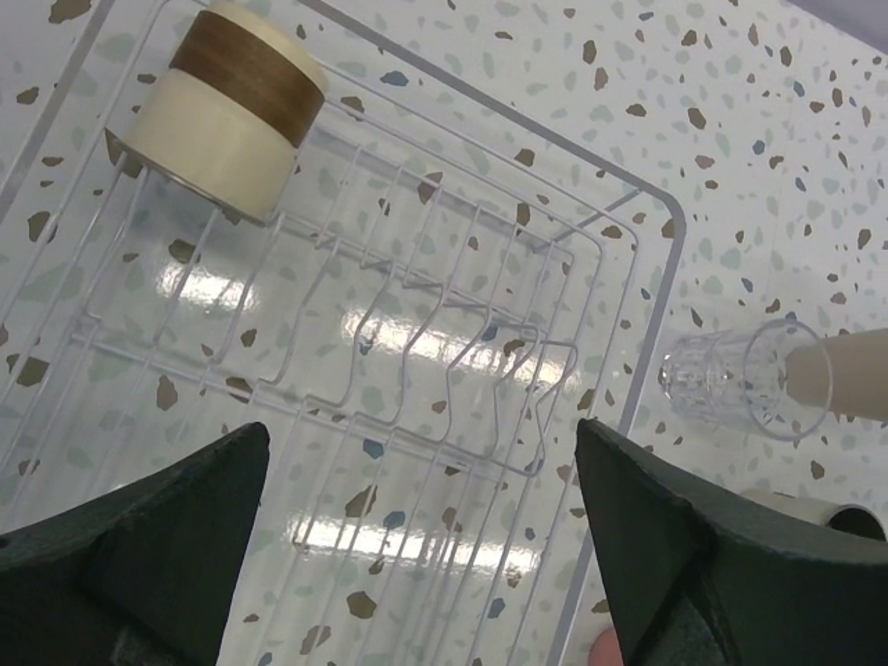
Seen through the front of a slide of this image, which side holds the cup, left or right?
right
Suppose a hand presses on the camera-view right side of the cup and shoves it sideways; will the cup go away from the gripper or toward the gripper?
toward the gripper
